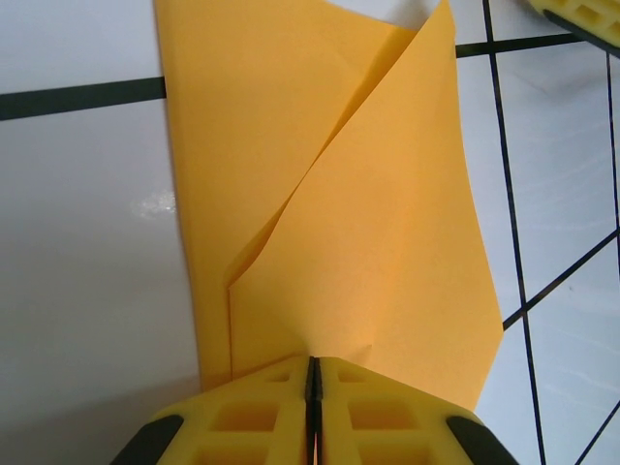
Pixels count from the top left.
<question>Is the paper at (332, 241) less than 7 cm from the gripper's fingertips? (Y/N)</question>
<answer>Y</answer>
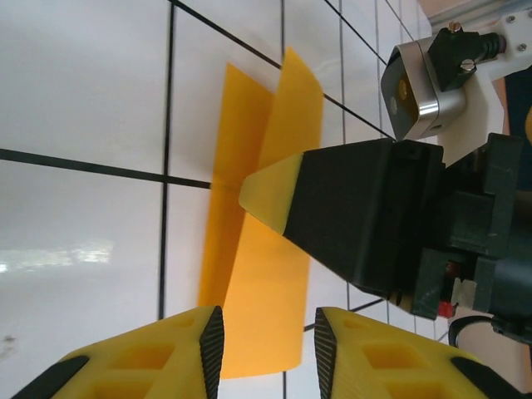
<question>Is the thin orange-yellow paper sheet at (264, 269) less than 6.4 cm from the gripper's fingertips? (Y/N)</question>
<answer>N</answer>
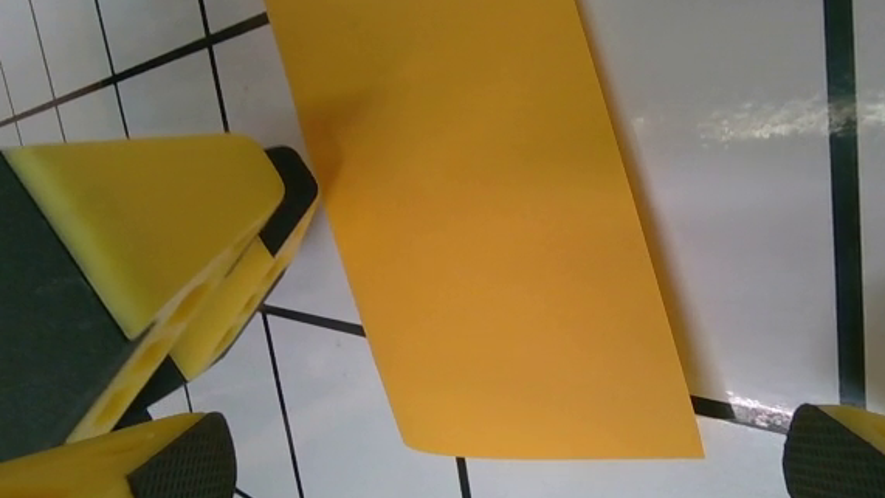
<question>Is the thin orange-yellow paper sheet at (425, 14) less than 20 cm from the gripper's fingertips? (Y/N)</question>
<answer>Y</answer>
